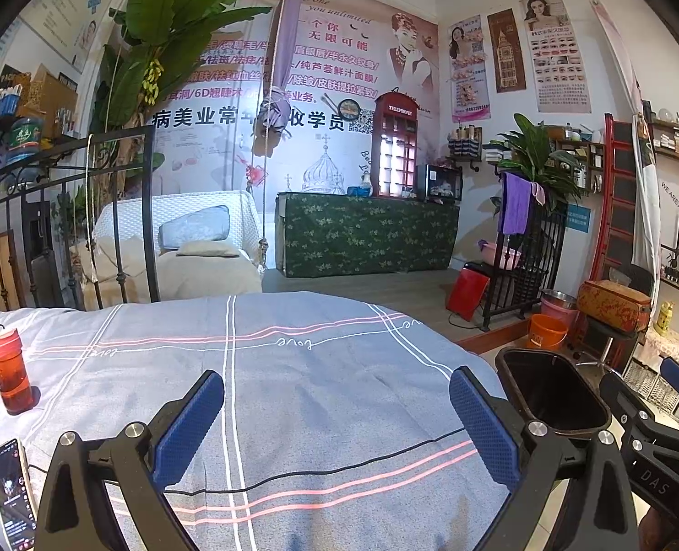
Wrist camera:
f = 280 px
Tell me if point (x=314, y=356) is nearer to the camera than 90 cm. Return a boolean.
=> true
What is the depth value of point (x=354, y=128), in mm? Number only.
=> 2690
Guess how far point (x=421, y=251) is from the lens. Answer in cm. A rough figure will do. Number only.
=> 285
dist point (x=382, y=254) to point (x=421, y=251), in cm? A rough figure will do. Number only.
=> 48
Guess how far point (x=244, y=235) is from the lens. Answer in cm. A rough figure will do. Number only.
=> 187
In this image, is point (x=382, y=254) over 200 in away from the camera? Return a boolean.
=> false
